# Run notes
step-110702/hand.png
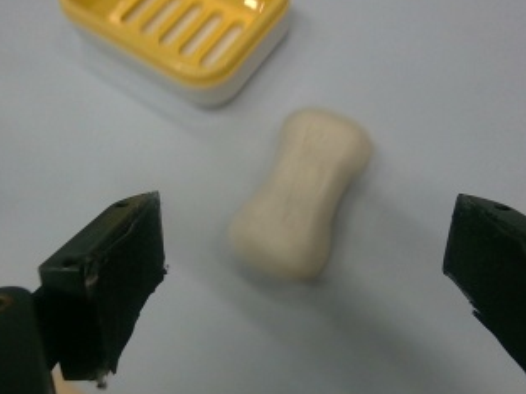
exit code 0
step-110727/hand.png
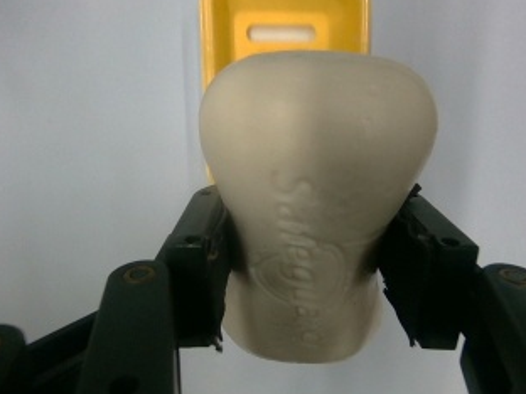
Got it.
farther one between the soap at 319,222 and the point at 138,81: the point at 138,81
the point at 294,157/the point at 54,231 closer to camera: the point at 294,157
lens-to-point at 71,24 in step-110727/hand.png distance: 22 cm
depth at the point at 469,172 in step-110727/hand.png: 26 cm
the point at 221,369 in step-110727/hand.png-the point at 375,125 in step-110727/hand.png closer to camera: the point at 375,125 in step-110727/hand.png
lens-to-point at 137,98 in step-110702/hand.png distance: 24 cm
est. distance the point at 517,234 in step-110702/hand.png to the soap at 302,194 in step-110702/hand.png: 11 cm
